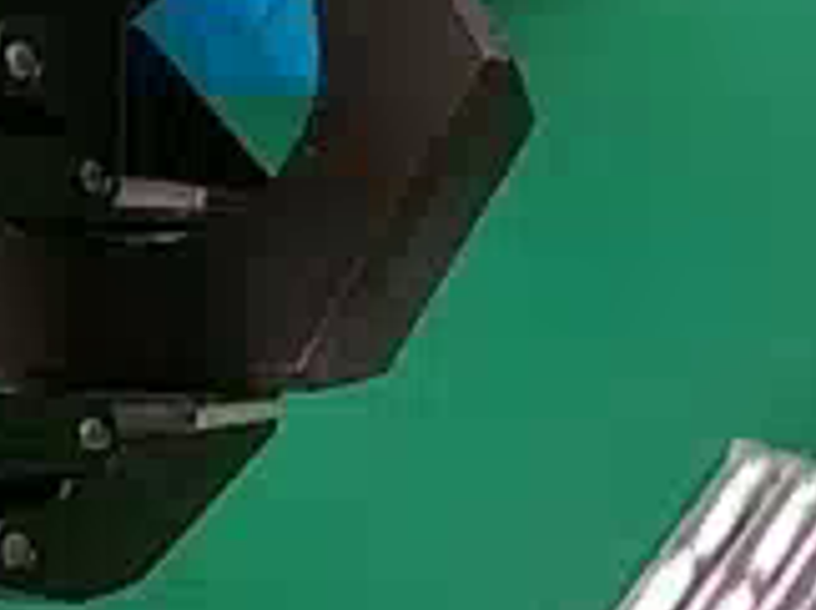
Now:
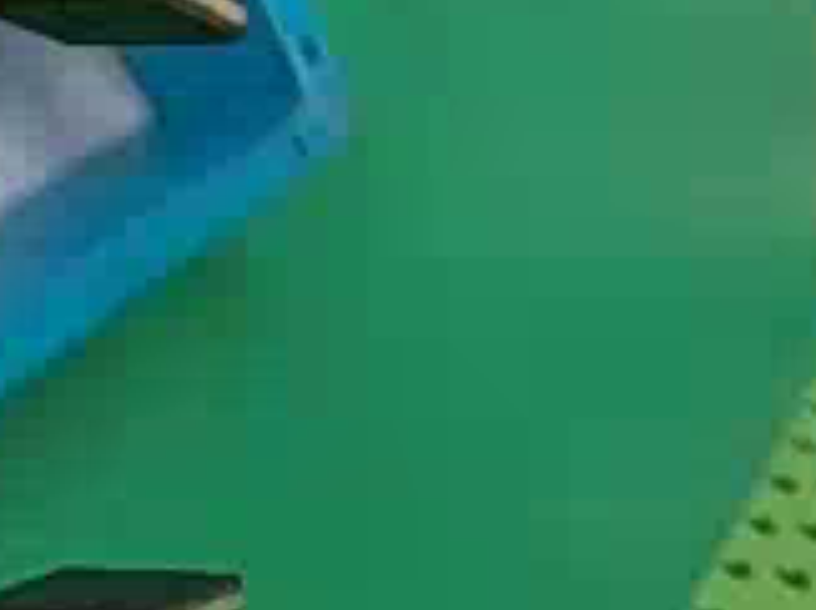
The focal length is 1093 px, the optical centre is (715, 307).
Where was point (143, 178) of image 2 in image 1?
out of view
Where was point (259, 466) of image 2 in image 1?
[636, 126]
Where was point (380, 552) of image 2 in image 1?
[735, 213]
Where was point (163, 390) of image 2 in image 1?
[559, 52]
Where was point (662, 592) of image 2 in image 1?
out of view
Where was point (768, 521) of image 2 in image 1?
out of view
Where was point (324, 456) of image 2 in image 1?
[687, 122]
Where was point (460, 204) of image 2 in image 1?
out of view
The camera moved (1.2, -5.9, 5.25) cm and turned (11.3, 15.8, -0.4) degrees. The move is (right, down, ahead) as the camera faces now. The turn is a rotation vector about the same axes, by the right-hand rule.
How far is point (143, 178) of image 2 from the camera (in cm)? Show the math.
Same point in image 1: out of view, so can't triangulate
Depth ≈ 38.5 cm
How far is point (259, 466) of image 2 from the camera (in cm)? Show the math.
Same point in image 1: (636, 126)
Lens distortion: small
With the camera's turn undone = (636, 126) rotated by (-11.3, -15.8, 0.4) degrees = (322, 339)
Disparity in y = 339 - 466 = -127 px
Pixels from centre = 339 - 307 = 32 px
Depth = (focal length × move down - pixels from centre × move ahead) / disparity = (1093 × (-5.9) - 32 × 5.25) / (-127) = (-6448.7 - 168) / (-127) = -6616.7 / (-127) = 52.1 cm
